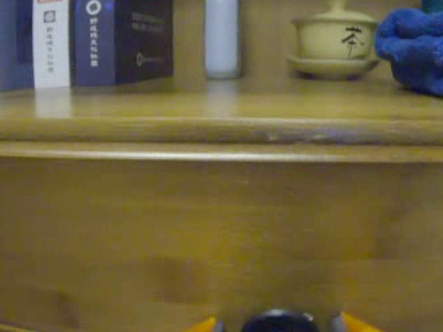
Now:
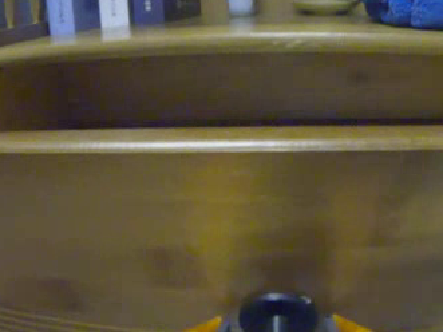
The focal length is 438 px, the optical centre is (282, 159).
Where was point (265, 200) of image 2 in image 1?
moved
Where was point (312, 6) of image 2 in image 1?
[315, 66]
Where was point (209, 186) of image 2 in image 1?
moved
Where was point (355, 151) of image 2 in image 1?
moved
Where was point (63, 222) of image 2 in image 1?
moved
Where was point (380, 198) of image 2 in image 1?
moved
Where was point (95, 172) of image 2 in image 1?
moved
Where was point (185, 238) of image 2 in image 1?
moved
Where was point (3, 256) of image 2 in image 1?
moved
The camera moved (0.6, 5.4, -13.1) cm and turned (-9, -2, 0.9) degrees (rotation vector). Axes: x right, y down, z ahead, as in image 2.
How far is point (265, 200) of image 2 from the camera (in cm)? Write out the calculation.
Same point in image 1: it moved, so can't triangulate
Depth ≈ 12.9 cm
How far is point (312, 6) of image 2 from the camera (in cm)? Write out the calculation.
Same point in image 1: (315, 66)
Lens distortion: too large to triangulate
Depth ≈ 48.0 cm
